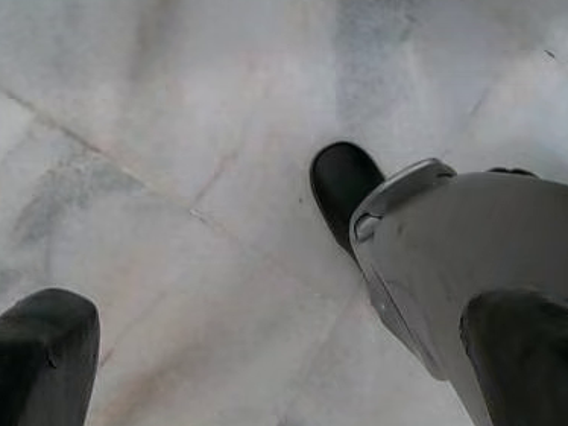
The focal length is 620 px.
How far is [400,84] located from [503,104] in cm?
10.2

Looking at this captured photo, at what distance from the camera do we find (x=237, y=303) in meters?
0.633

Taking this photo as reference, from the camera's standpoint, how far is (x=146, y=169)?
62.6cm

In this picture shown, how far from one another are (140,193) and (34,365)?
0.573 meters

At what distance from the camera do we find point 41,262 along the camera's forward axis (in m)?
0.632

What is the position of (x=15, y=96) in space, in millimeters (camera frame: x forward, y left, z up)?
(623, 275, 118)

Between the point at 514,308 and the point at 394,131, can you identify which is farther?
the point at 394,131

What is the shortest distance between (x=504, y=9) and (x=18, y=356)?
636mm

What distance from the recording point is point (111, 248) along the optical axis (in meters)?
0.631

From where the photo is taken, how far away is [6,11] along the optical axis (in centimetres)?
61.8

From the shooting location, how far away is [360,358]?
0.635 meters

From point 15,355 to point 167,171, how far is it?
566 millimetres

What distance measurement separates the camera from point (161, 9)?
2.023 feet

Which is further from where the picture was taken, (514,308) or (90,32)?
(90,32)

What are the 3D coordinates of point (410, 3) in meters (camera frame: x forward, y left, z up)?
(0.617, -0.121, 0.198)

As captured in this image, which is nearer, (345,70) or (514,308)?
(514,308)

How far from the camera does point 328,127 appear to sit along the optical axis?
62.3 cm

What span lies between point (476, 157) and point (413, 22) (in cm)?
14.5

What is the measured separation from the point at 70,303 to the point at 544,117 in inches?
24.17

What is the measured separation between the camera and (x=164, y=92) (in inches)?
24.46

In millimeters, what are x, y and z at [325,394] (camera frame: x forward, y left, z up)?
(637, -44, -193)
